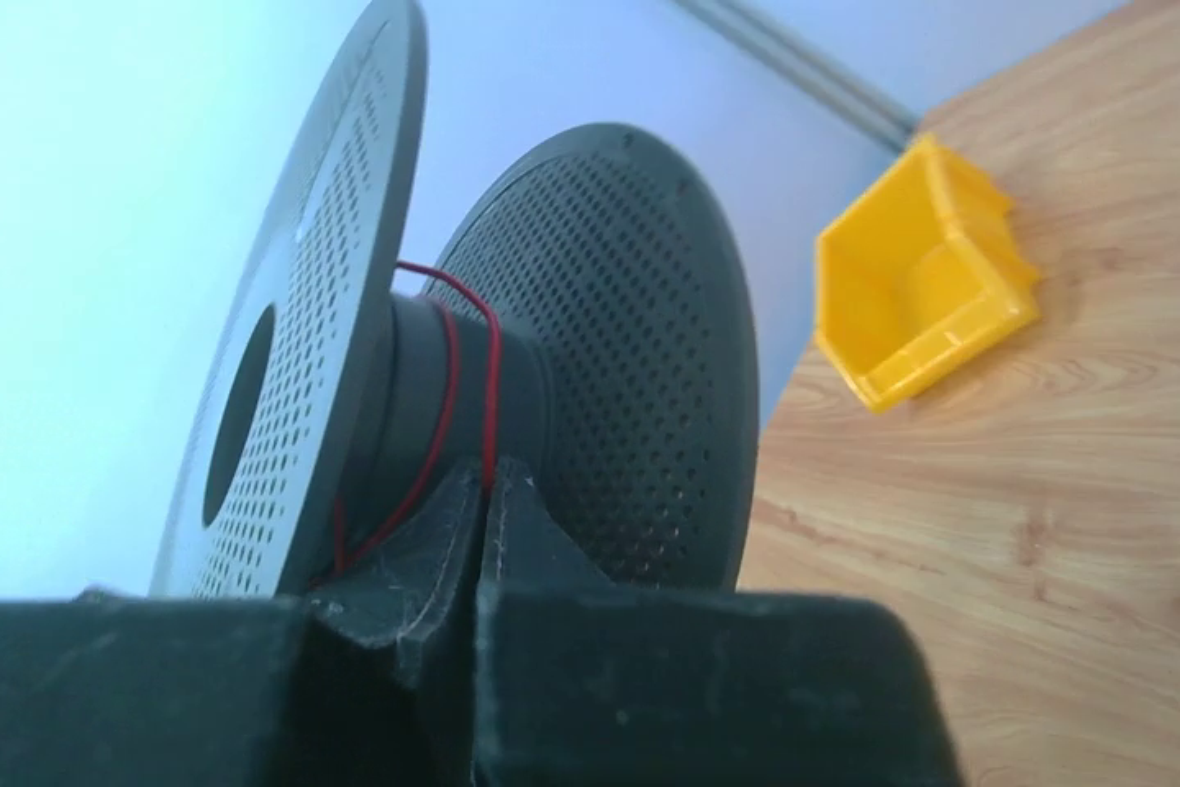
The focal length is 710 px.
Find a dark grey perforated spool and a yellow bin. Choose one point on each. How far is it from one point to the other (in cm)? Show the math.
Dark grey perforated spool: at (592, 246), depth ≈ 16.3 cm
Yellow bin: at (925, 274), depth ≈ 56.4 cm
Offset across the image ≈ 32.2 cm
Depth offset = 56.4 - 16.3 = 40.1 cm
Total distance = √(offset across the image² + depth offset²) = √(32.2² + 40.1²) = 51.4 cm
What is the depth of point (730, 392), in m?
0.119
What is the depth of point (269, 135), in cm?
63.9
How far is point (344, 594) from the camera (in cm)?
7.8
